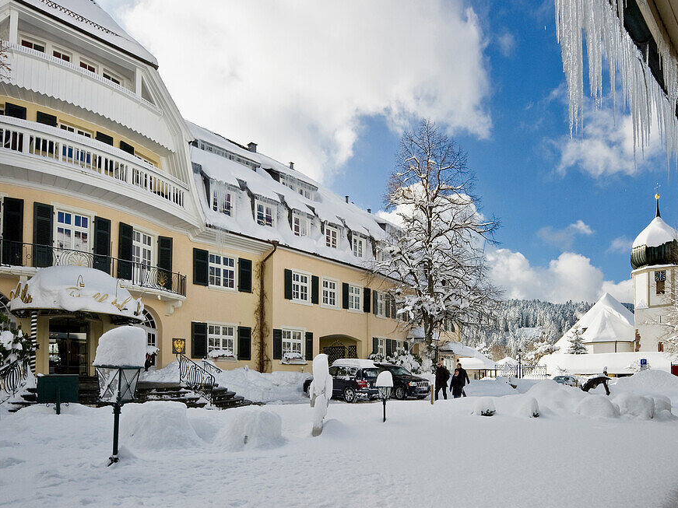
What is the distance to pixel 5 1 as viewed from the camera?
58.7 ft

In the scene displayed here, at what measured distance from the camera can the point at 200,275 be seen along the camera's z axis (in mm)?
23955

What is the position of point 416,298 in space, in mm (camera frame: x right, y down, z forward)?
(3800, 2184, 28258)

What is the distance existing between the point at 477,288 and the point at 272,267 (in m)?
10.3

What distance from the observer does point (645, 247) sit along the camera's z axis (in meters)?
49.5

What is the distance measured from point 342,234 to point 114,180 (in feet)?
48.1

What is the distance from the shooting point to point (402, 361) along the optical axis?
30.5m

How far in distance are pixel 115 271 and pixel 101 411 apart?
7.90 m

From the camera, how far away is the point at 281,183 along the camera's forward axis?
104 feet

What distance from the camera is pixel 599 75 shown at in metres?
5.00

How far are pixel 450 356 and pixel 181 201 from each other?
75.8 feet

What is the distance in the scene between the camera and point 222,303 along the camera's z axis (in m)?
24.7

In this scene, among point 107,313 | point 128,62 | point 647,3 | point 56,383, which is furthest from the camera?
point 128,62

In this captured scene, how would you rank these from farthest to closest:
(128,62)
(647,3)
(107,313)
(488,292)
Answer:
(488,292), (128,62), (107,313), (647,3)

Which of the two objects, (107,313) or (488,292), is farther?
(488,292)

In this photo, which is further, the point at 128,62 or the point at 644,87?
the point at 128,62

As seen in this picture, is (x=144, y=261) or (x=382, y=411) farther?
(x=144, y=261)

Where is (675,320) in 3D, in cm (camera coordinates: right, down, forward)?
(2504, 499, 4197)

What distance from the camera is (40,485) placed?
6.34 metres

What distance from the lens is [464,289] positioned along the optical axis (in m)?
28.8

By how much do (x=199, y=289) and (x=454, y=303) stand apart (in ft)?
40.4

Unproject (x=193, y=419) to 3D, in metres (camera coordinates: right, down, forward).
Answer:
(-2.65, 3.03, 10.68)

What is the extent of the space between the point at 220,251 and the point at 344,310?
8383 mm
